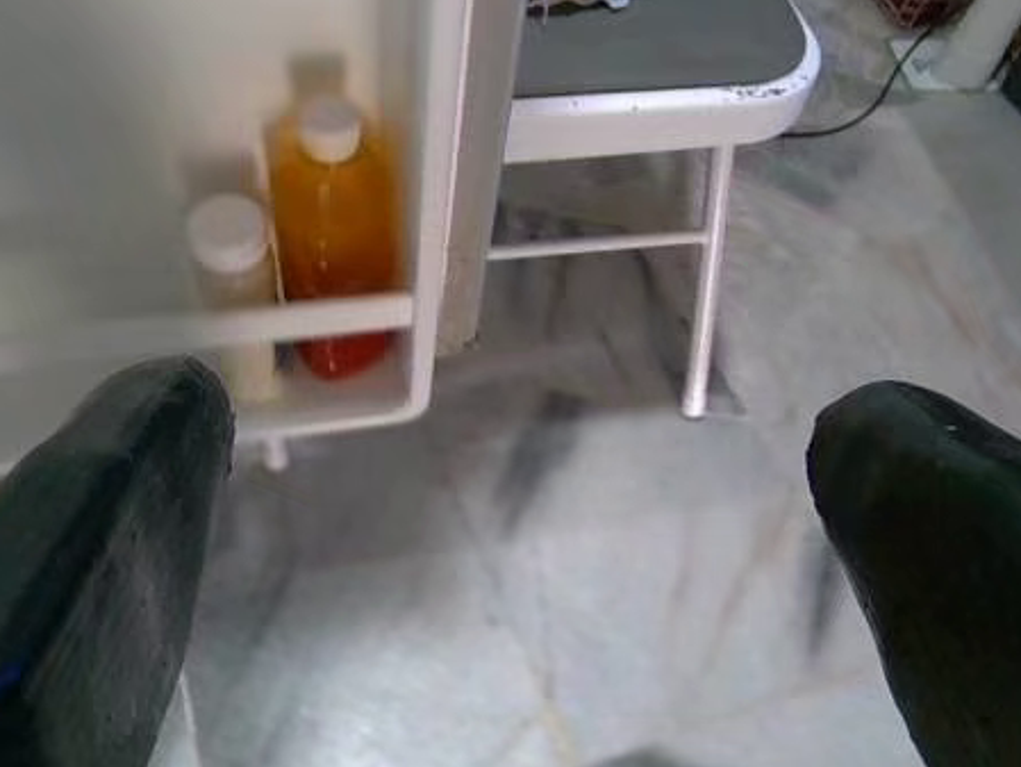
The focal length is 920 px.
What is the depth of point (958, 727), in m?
0.077
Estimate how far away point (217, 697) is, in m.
0.767
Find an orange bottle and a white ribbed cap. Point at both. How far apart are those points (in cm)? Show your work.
Orange bottle: at (333, 199), depth ≈ 44.7 cm
White ribbed cap: at (328, 121), depth ≈ 42.3 cm
Difference in the image plane ≈ 3.1 cm
Depth difference = 44.7 - 42.3 = 2.4 cm
Distance = sqrt(difference in the image plane^2 + depth difference^2) = sqrt(3.1^2 + 2.4^2) = 3.9 cm
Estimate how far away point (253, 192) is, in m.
0.494
